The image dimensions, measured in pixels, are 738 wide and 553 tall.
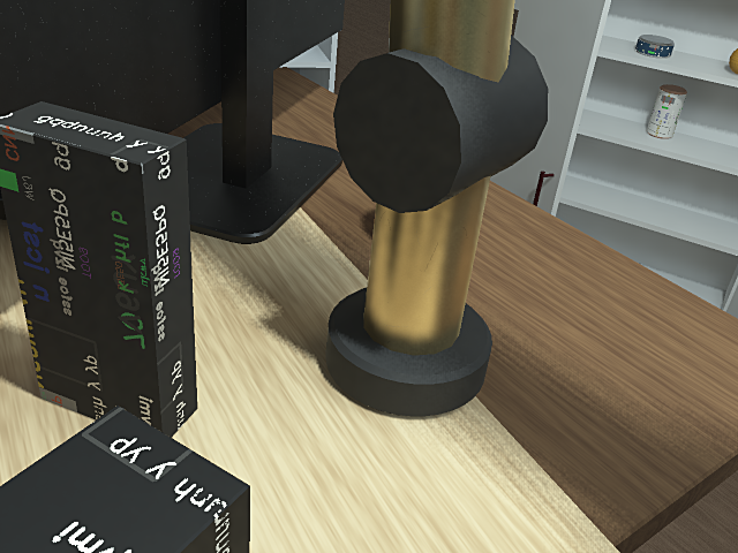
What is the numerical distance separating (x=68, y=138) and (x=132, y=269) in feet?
0.23

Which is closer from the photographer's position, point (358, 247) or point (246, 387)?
point (246, 387)

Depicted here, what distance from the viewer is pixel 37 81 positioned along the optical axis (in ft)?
1.47

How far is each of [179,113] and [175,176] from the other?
0.859 ft

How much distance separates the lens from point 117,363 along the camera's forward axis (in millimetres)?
415

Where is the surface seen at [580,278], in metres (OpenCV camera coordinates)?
(0.184, 0.002, 0.645)

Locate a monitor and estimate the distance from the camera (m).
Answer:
(179, 81), 0.597 m

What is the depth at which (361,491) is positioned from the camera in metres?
0.42

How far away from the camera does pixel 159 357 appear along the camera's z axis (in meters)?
0.40

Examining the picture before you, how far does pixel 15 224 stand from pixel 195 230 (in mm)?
258

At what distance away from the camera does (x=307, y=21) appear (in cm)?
81.1

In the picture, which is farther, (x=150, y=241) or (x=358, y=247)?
(x=358, y=247)

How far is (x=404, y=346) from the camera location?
47.4 cm

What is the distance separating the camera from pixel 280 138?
2.680 feet

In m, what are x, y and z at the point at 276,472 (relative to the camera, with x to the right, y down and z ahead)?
(-0.054, 0.114, 0.428)

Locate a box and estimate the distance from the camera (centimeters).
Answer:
(103, 262), 38.0 centimeters

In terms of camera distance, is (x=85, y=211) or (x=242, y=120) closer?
(x=85, y=211)

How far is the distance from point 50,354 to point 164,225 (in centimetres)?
12.8

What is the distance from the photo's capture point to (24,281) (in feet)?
1.35
